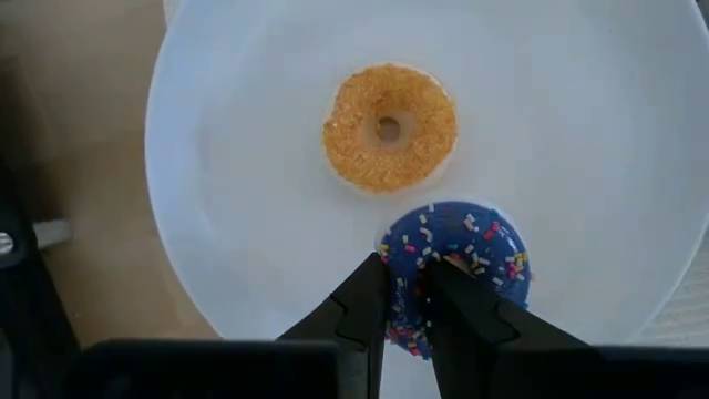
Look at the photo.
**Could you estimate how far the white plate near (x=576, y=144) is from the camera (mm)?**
137

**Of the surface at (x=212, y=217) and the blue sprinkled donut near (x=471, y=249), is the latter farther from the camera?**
No

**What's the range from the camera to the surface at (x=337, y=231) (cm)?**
14.8

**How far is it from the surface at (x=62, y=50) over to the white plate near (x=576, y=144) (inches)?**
8.5

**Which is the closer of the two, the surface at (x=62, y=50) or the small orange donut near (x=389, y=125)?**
small orange donut near (x=389, y=125)

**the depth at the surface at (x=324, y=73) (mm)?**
138

